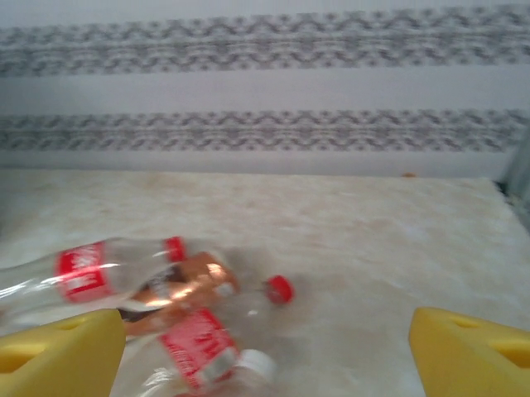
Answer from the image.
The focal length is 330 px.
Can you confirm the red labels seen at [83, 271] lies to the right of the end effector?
no
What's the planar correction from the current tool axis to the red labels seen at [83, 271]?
19.0 centimeters to the left and 14.0 centimeters down.
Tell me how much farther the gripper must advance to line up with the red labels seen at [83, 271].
Roughly 20.4 centimeters.
